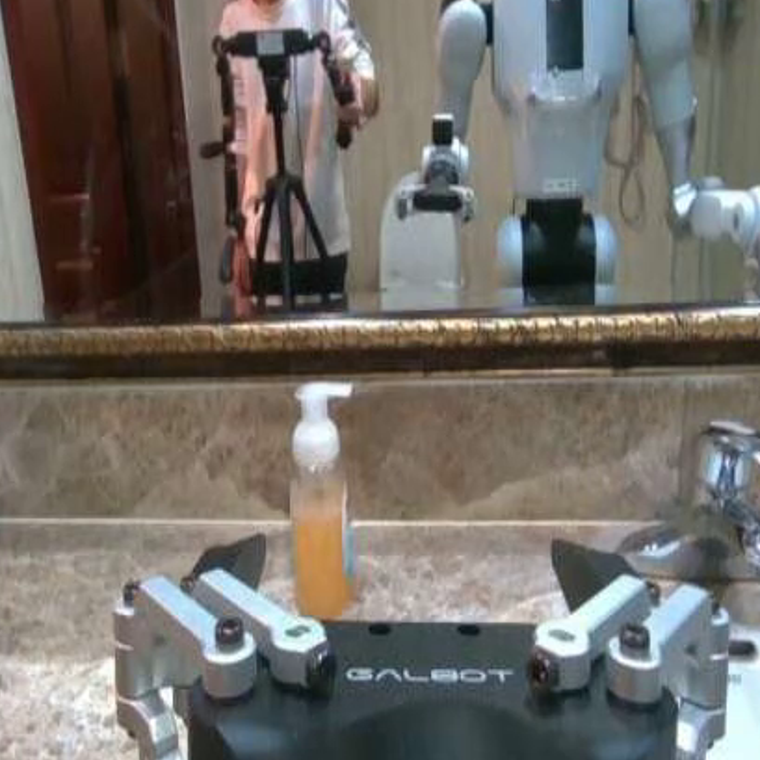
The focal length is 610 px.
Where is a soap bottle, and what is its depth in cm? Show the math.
Position in the image: (324, 556)
Edge pixels: (290, 501), (346, 500)
Size in the image = √((346 - 290)² + (501 - 500)²) = 56 px
Physical size ≈ 5.2 cm
Distance from the camera = focal length · physical size / size in the image = 610 · 5.2 / 56 = 56.6 cm
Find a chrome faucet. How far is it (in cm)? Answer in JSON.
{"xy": [712, 537], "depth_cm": 56.0}
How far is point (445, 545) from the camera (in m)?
0.657
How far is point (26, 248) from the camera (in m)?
1.315
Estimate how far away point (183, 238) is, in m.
2.073
